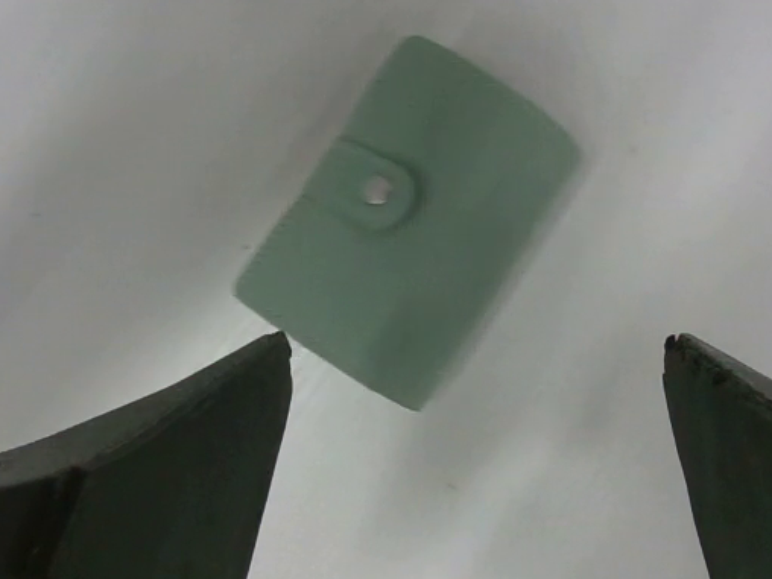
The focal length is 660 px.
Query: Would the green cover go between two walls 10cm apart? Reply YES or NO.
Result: YES
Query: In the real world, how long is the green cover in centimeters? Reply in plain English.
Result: The estimate for the length of the green cover is 10.5cm.
